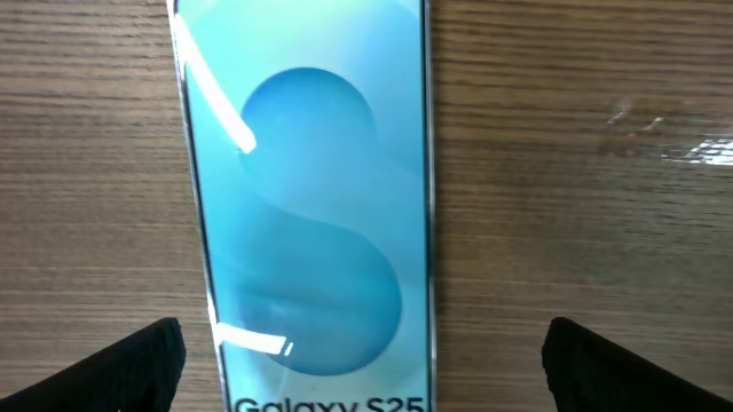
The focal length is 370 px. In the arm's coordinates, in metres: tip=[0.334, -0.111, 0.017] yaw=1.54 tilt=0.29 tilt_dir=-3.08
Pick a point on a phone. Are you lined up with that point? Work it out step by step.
Phone: at (304, 72)
Where the gripper would land: (366, 299)
Offset right in the picture: about -0.019 m
Offset up in the picture: about 0.069 m
Picture right, in the arm's axes = (cos(yaw), sin(yaw)) = (cos(1.54), sin(1.54)) = (0.031, 1.000)
Picture up, in the arm's axes = (-sin(yaw), cos(yaw)) = (-1.000, 0.031)
Move = offset right * picture right + offset up * picture up = -0.019 * (0.031, 1.000) + 0.069 * (-1.000, 0.031) = (-0.070, -0.017) m
Target = tip + move = (0.334, -0.111) + (-0.070, -0.017) = (0.264, -0.128) m
Length of the move = sqrt((-0.070)^2 + (-0.017)^2) = 0.072 m
Lined up (within 0.02 m)? 0.072 >= 0.02, so no
